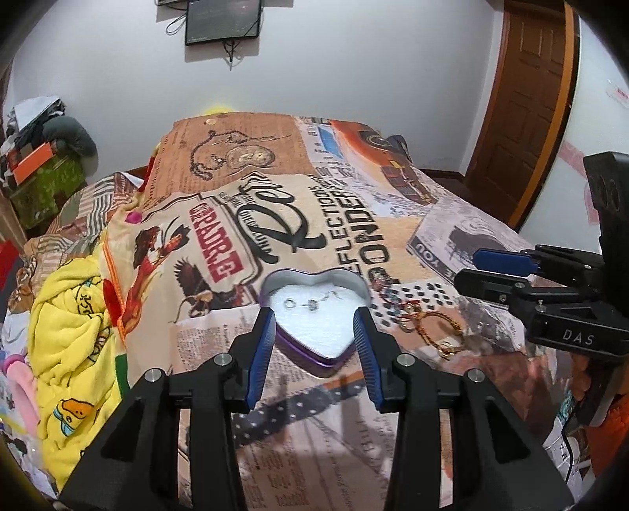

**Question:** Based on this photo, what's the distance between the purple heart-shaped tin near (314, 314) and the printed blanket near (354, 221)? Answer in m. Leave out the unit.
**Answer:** 0.168

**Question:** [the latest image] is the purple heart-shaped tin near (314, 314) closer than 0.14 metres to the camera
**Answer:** no

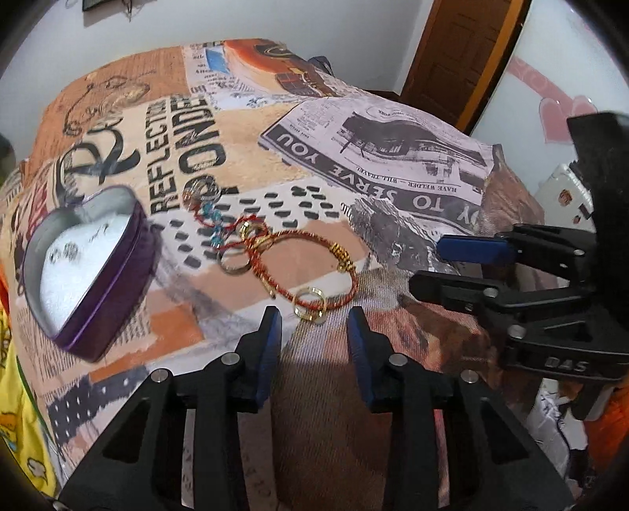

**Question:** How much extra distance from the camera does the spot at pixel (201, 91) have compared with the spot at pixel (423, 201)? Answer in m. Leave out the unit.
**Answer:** 0.156

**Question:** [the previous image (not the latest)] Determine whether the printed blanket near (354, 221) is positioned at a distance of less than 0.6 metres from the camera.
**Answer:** yes

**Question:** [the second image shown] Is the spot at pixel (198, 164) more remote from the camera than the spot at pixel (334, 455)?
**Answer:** yes

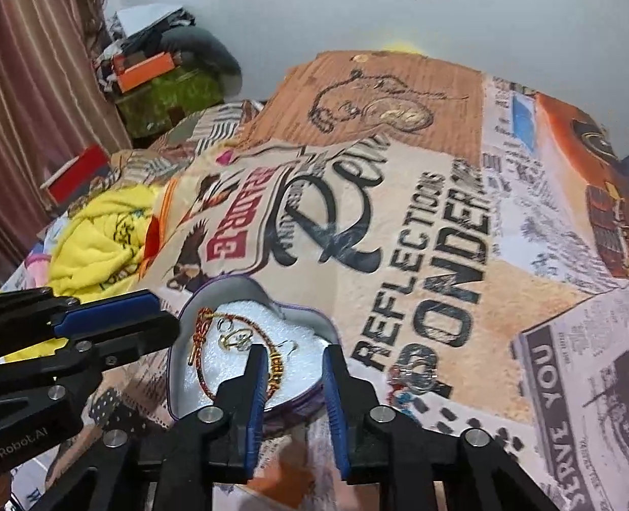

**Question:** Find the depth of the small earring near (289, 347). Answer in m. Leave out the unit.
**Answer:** 0.176

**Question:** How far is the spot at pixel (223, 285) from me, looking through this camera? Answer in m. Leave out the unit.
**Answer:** 0.199

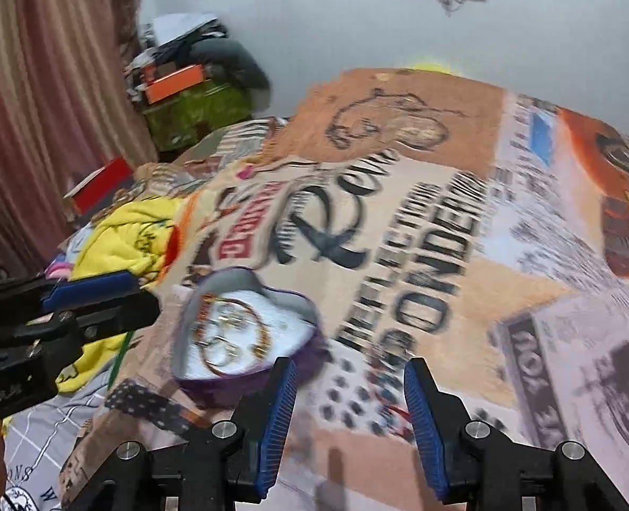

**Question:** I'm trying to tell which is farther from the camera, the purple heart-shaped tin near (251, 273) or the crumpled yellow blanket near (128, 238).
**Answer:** crumpled yellow blanket

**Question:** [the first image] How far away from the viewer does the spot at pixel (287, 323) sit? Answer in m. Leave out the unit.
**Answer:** 0.199

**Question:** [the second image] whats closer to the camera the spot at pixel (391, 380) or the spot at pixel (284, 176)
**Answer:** spot at pixel (391, 380)

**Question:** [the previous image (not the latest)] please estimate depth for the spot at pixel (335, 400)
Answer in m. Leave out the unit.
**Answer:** 0.090

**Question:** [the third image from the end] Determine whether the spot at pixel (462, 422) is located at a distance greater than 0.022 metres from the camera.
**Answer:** yes

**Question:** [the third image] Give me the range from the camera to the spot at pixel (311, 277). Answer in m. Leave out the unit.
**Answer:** 0.238

